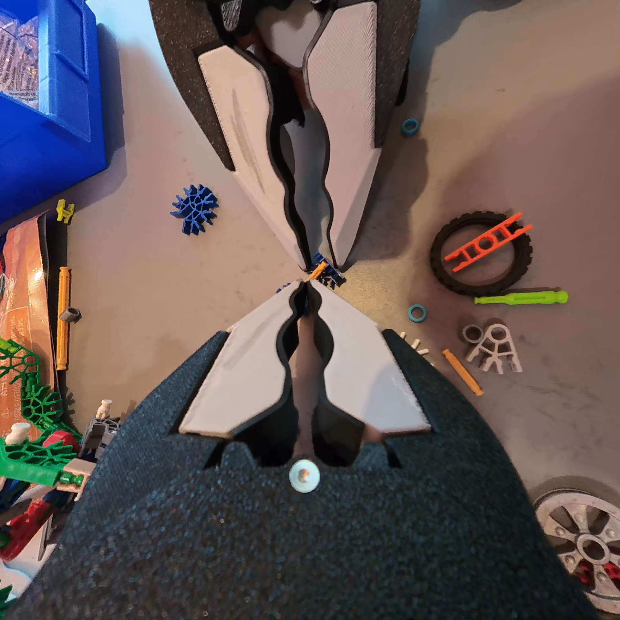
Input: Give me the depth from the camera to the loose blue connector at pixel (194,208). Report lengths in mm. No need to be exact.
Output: approximately 192 mm
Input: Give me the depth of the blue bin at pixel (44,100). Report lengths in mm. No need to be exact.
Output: approximately 181 mm
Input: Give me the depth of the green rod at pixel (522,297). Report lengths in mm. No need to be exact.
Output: approximately 125 mm
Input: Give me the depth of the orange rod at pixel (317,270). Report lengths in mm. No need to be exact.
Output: approximately 154 mm
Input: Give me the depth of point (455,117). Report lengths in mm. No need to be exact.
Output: approximately 153 mm
